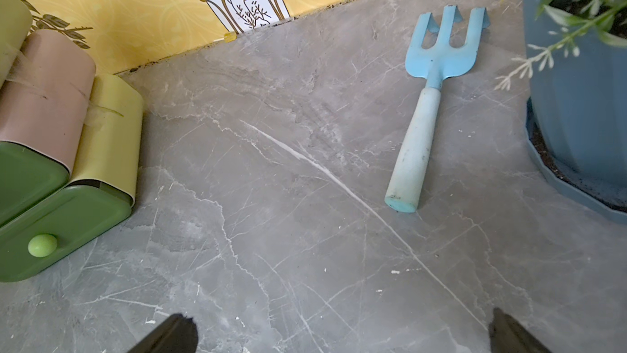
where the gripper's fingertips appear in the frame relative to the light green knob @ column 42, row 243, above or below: Below.
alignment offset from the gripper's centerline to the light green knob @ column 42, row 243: Left by 334 mm, down by 150 mm.
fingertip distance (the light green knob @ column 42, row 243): 419 mm.
